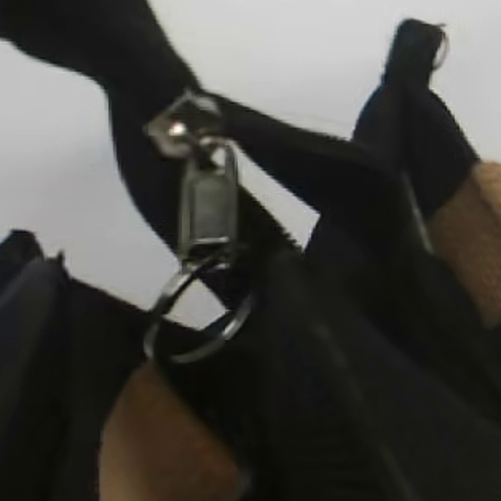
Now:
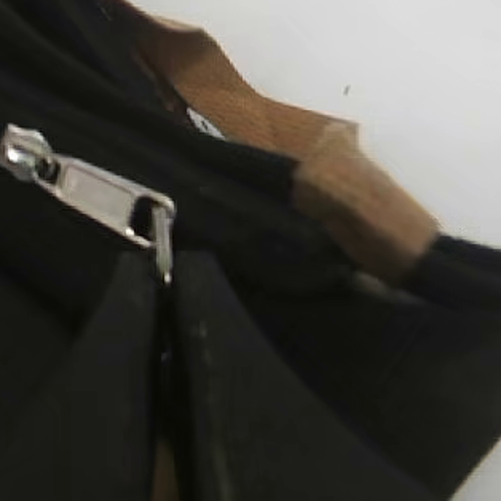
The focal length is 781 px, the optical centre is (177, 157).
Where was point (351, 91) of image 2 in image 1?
out of view
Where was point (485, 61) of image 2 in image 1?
out of view
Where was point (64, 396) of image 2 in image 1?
on the gripper
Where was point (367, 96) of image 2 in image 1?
out of view
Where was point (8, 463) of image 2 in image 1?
on the gripper
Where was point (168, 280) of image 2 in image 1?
on the gripper
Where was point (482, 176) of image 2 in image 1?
out of view
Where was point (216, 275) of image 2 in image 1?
on the gripper
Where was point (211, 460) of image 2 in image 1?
on the gripper
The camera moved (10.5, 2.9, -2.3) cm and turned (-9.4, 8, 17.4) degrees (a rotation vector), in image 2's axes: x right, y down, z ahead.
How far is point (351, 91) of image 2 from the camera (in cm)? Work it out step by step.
In image 1: out of view, so can't triangulate
Depth by eye ≈ 33.1 cm
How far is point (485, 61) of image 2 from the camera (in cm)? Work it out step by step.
In image 1: out of view, so can't triangulate
Depth by eye ≈ 32.9 cm
